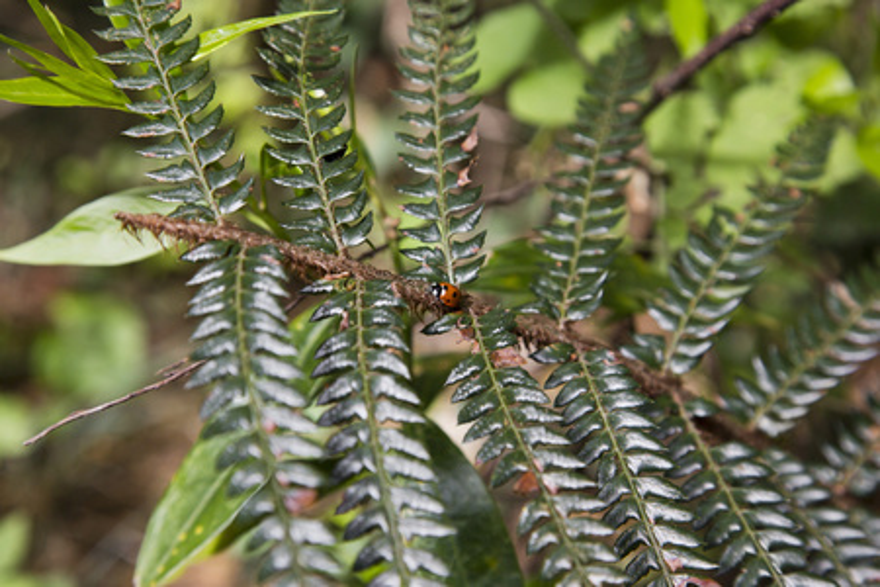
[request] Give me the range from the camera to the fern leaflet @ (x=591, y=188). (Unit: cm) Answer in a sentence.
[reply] The fern leaflet @ (x=591, y=188) is at a depth of 22.6 cm.
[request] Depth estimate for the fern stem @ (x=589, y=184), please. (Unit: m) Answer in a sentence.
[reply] In this image, the depth of the fern stem @ (x=589, y=184) is roughly 0.226 m.
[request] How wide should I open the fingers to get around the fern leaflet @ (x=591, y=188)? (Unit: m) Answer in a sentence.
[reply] The fern leaflet @ (x=591, y=188) is roughly 0.018 m across.
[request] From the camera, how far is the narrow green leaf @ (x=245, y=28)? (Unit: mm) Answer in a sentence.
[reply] The range from the camera to the narrow green leaf @ (x=245, y=28) is 189 mm.
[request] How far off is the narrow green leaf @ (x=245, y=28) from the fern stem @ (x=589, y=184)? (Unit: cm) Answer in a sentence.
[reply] The fern stem @ (x=589, y=184) and the narrow green leaf @ (x=245, y=28) are 9.0 cm apart.
